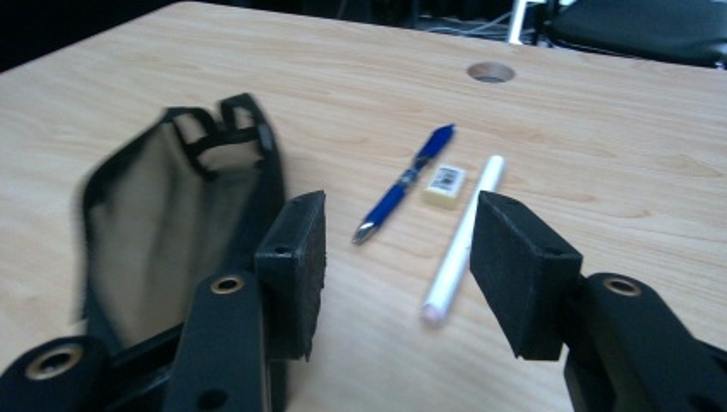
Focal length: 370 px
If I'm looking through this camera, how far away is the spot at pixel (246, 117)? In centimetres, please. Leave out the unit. 25.5
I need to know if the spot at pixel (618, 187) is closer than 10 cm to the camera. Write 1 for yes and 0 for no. 0
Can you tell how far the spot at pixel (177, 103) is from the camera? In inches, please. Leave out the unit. 15.1
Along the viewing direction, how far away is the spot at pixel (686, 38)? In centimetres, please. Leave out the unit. 74.6
